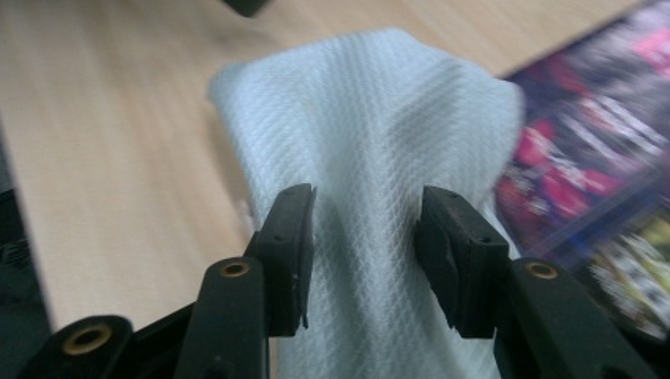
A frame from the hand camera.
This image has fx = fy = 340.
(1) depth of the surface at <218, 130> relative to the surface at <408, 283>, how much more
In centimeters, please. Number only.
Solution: 5.6
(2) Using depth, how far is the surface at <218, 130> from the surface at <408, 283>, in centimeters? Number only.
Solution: 10.0
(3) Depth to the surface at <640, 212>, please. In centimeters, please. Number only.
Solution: 12.1
